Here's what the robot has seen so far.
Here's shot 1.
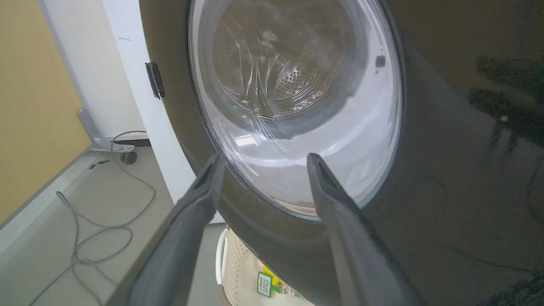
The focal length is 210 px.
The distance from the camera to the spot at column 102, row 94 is 905 mm.
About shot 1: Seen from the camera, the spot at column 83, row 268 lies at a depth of 557 mm.
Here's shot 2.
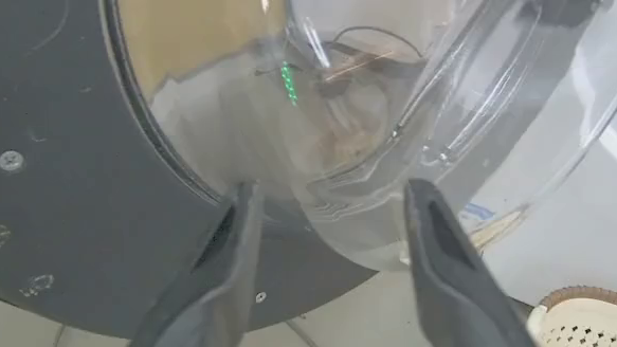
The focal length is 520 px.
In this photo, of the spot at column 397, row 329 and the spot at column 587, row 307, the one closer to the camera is the spot at column 587, row 307.
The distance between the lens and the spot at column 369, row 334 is 668 mm.
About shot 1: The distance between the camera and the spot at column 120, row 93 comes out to 909 mm.
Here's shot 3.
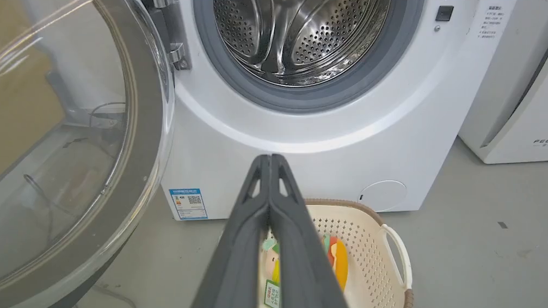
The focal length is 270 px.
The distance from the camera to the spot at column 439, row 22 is 397 mm.
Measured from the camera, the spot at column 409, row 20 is 394 mm away.
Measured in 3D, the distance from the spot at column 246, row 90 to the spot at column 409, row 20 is 281 mm.
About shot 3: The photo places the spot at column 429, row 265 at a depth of 585 mm.
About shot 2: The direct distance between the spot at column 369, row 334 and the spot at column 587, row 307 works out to 268 mm.
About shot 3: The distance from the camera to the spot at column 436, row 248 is 617 mm.
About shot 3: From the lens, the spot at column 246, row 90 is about 464 mm away.
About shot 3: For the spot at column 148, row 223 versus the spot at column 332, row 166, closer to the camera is the spot at column 332, row 166.
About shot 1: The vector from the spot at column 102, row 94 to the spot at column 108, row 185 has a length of 401 mm.
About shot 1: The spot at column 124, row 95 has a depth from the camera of 915 mm.
